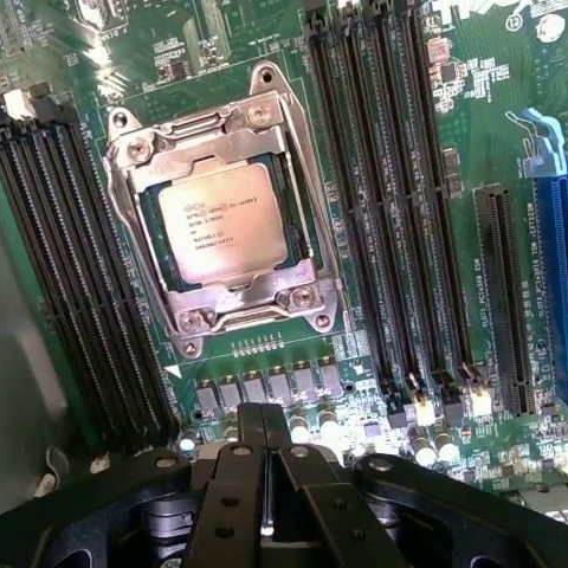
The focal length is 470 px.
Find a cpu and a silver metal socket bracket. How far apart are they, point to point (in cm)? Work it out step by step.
Cpu: at (219, 221), depth ~ 17.5 cm
Silver metal socket bracket: at (207, 310), depth ~ 18.9 cm
Difference across the image ~ 3.4 cm
Depth difference = 18.9 - 17.5 = 1.4 cm
Total distance = sqrt(difference across the image**2 + depth difference**2) = sqrt(3.4**2 + 1.4**2) = 3.7 cm
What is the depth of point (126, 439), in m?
0.209
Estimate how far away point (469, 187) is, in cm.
16.9
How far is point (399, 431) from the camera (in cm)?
19.9
